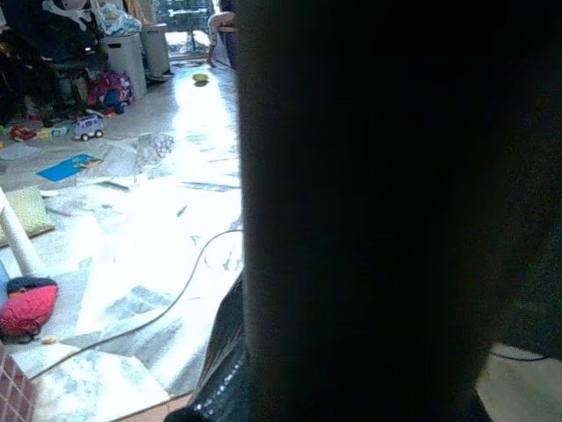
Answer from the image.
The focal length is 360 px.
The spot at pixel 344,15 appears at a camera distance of 55 millimetres.
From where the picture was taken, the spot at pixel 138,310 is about 1116 millimetres away.
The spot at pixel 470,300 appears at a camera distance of 67 millimetres.
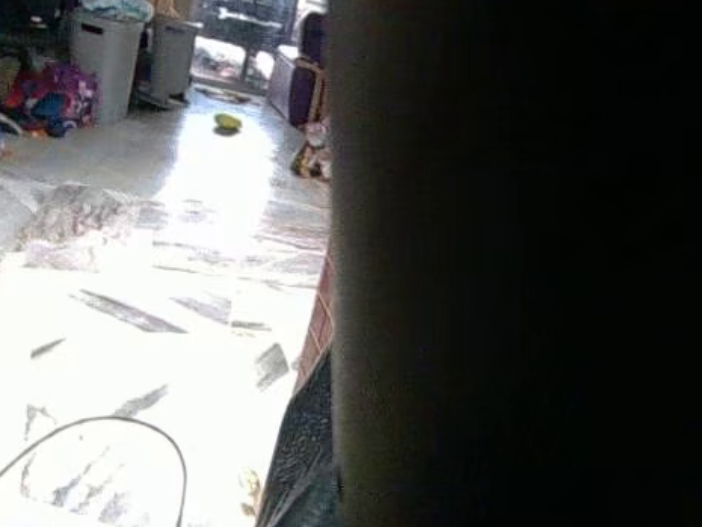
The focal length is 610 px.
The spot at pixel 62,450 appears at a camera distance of 1152 millimetres.
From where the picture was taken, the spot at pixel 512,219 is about 62 millimetres away.
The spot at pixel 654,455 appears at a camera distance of 69 millimetres.
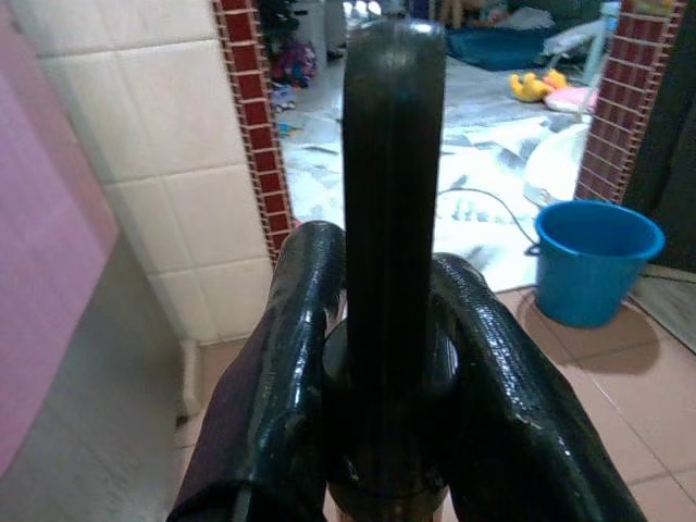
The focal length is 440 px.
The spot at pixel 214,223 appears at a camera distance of 954 millimetres.
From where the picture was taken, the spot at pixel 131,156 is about 842 millimetres away.
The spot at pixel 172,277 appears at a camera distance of 1015 millimetres.
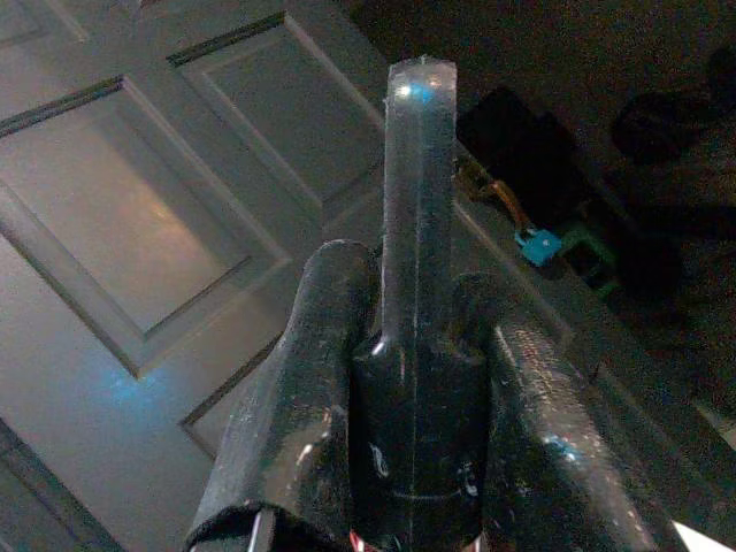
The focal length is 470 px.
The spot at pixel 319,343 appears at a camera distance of 67 millimetres.
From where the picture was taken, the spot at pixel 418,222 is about 69 millimetres away.
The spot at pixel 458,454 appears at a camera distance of 69 millimetres.
